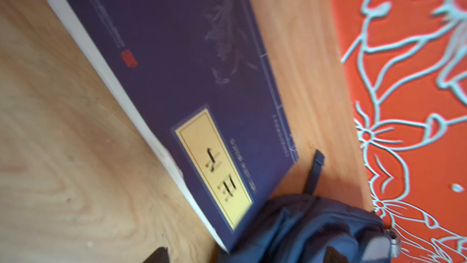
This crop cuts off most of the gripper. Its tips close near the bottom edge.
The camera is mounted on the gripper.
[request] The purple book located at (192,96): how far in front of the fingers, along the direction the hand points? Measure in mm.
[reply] approx. 68 millimetres
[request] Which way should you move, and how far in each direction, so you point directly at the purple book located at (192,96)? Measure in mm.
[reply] left by 35 millimetres, then up by 65 millimetres
